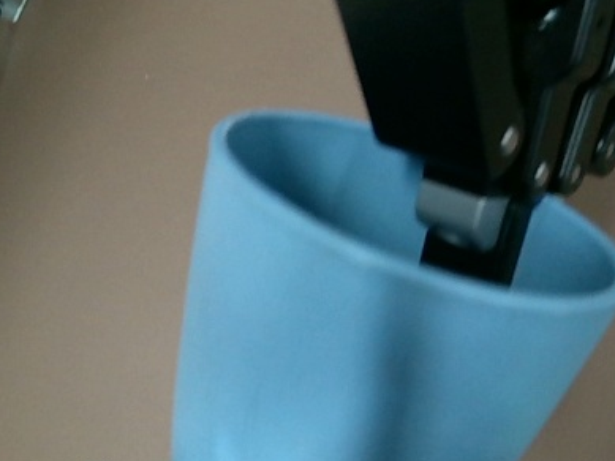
the cup at 359,414 depth from viewpoint (centimetres) = 12.7
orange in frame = no
